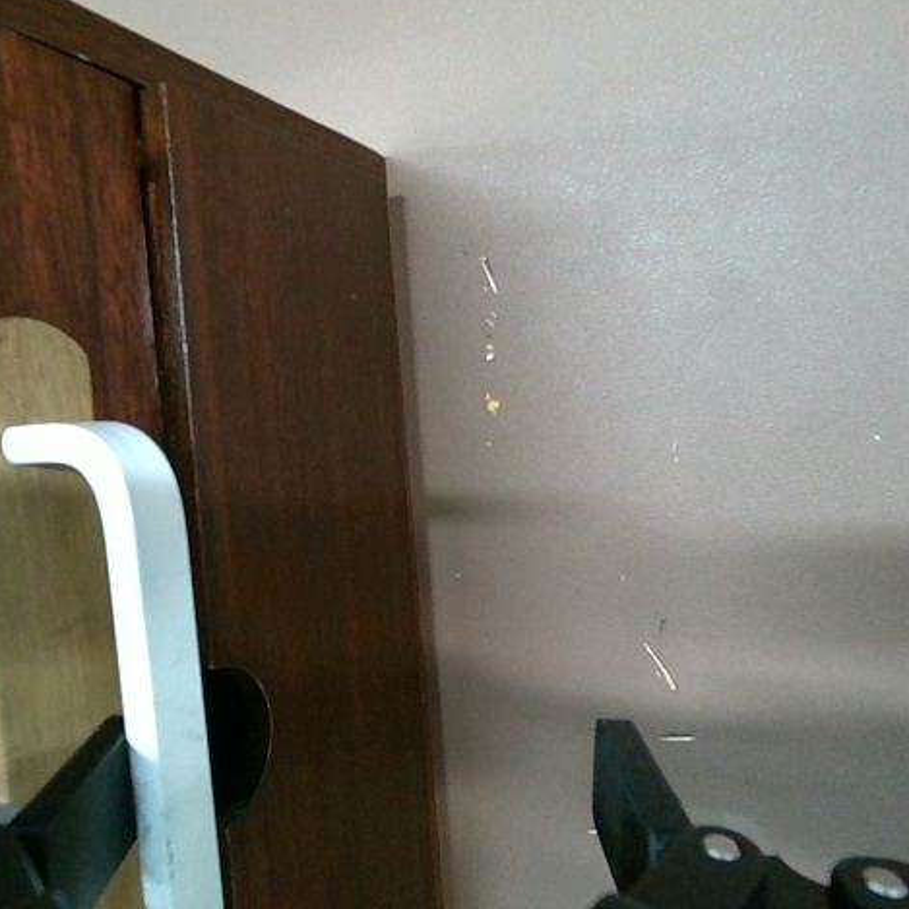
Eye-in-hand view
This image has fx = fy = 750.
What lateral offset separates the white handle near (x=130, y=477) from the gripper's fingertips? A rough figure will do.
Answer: Roughly 4 cm to the left.
